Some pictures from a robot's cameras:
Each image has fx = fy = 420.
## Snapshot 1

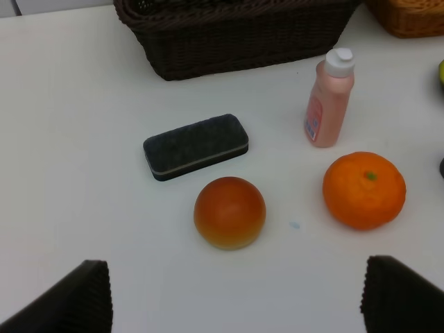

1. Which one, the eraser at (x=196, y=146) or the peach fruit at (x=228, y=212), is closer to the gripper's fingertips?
the peach fruit
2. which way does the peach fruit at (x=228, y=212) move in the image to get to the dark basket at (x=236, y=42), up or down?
up
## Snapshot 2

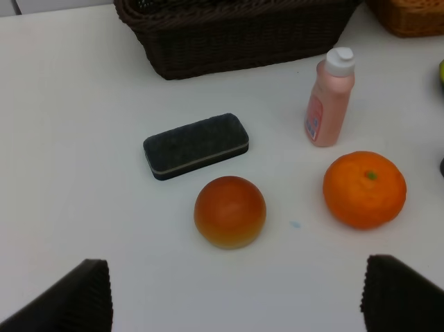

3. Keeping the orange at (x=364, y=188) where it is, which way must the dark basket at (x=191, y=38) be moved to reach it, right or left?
right
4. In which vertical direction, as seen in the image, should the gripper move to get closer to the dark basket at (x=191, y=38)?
up
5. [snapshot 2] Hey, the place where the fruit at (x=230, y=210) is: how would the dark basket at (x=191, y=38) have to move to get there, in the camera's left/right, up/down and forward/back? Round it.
right: 4 centimetres; down: 17 centimetres; back: 11 centimetres
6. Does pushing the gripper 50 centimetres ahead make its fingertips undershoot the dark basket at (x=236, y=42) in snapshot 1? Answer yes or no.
no
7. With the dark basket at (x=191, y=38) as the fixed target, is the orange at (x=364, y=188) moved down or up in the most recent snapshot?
up
